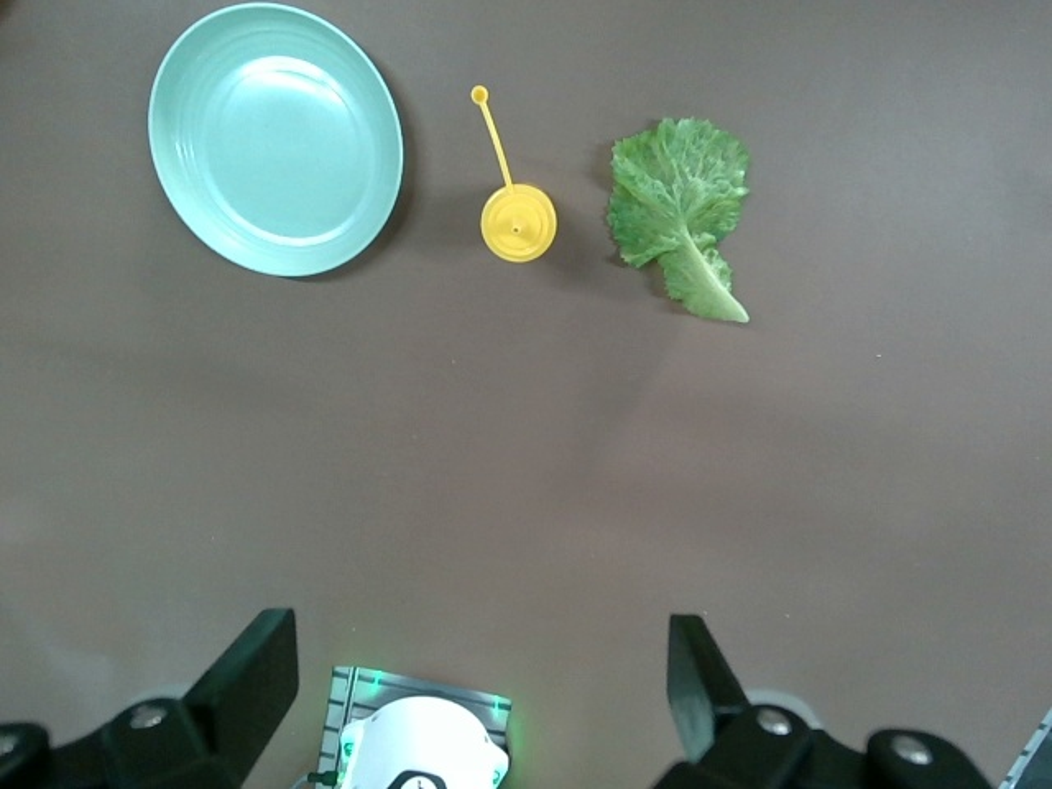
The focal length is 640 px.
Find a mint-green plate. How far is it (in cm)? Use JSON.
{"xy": [275, 132], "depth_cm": 50.6}
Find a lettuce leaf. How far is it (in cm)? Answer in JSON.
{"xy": [678, 196], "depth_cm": 50.5}
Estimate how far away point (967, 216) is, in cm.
52.5
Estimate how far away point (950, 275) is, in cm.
54.1
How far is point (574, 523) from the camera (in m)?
0.62
